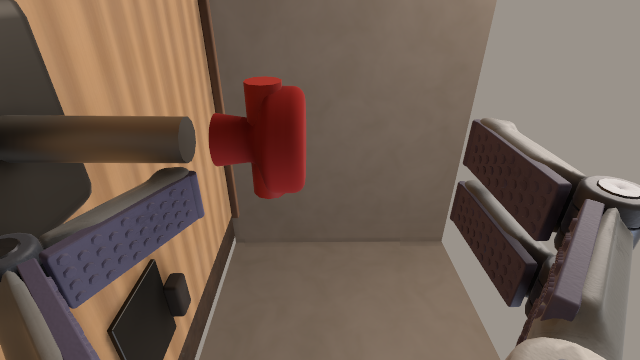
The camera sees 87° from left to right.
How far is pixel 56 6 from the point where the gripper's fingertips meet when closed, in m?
0.31

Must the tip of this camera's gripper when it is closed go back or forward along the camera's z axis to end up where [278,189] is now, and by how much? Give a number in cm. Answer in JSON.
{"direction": "back", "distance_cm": 2.3}

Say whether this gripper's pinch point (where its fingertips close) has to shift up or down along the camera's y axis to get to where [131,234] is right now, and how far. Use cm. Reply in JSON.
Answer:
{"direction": "down", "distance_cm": 1.7}

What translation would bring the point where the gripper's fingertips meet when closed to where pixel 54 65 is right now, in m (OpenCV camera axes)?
(-0.225, -0.096, 0.157)

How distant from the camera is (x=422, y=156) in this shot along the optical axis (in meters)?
3.59

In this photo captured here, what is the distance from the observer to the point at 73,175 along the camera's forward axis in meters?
0.14

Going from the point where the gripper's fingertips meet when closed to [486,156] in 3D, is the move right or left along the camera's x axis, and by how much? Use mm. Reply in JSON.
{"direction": "right", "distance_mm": 58}

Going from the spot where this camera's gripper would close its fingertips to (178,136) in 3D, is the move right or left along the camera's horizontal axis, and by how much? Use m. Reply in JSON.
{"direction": "left", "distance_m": 0.043}

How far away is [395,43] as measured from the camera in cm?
303.1

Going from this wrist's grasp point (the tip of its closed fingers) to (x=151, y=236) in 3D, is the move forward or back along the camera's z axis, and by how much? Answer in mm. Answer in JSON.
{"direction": "back", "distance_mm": 27}

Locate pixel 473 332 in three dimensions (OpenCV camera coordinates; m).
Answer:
(1.401, 1.392, 3.064)

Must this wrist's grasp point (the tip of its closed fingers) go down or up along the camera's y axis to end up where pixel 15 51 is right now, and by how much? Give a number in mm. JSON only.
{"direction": "up", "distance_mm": 43}

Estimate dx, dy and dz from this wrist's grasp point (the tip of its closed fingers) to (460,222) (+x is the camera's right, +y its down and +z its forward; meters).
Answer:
(0.058, 0.019, 0.004)

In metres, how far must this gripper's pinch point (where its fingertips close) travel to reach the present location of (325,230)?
3.99

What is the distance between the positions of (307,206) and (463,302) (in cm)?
190.6

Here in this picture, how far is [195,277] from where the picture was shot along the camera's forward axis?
0.62m

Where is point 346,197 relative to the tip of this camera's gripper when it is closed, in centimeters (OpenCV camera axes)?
(30.5, 20.2, 371.0)

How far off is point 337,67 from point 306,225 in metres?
1.86

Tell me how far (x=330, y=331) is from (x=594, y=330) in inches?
130.58

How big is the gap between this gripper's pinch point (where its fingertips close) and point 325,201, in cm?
374.3
